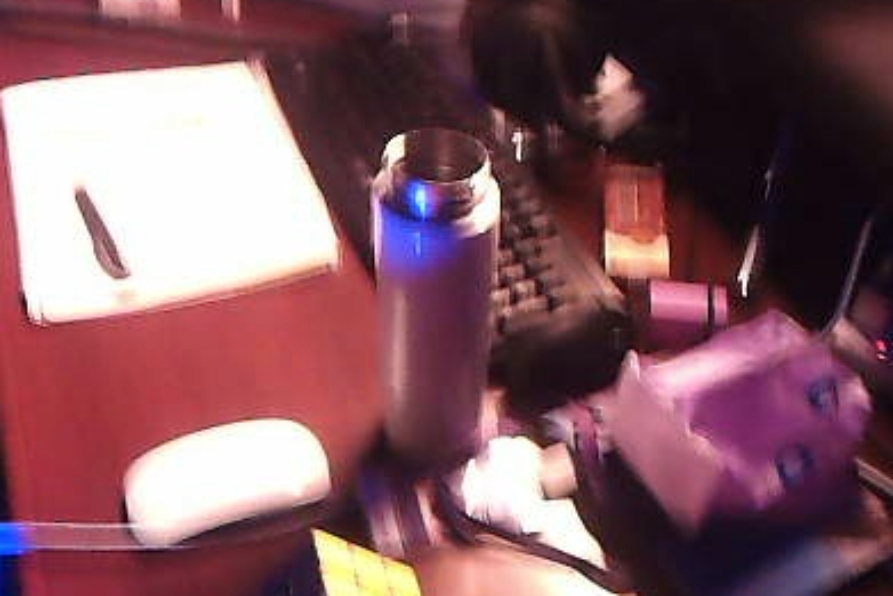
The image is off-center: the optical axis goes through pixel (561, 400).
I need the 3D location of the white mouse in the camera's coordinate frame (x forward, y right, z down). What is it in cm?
[61.2, -20.6, 4.6]
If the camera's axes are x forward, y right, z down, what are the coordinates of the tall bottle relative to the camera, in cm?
[52.8, -6.4, -10.6]
